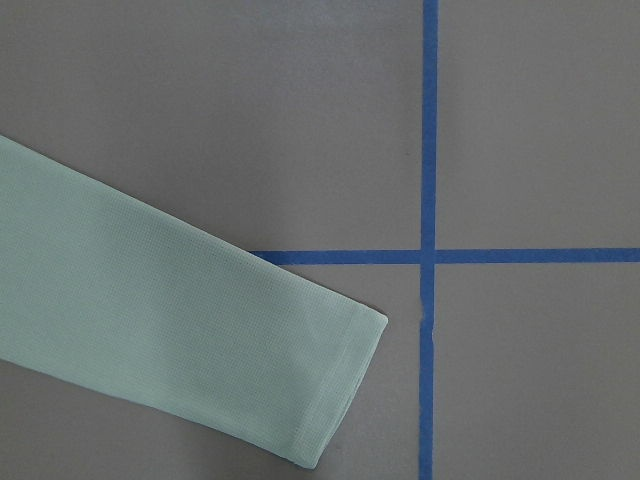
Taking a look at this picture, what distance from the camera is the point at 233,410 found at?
1.104ft

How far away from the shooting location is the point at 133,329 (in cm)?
33.4

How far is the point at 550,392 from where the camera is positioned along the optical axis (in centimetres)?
33.3

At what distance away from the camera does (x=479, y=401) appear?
33.4 centimetres

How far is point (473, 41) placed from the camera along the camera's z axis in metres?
0.316

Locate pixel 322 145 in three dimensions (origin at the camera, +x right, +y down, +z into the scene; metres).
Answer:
(0.001, -0.065, 0.323)

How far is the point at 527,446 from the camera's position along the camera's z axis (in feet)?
1.103

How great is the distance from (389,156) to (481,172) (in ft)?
0.213

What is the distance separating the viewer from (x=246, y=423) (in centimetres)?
33.7

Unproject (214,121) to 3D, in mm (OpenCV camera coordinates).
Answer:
(-75, -82, 323)

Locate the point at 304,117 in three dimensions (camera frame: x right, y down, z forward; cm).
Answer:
(-1.2, -8.4, 32.2)

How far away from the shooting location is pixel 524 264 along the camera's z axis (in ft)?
1.071

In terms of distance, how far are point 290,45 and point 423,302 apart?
7.96 inches

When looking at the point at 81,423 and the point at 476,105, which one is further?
the point at 81,423

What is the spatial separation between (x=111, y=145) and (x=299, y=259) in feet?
0.508

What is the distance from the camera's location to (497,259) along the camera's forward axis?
1.070 ft

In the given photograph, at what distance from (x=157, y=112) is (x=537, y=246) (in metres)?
0.282

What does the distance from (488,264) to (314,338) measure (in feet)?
0.441

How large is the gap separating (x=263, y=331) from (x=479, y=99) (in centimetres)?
22.3
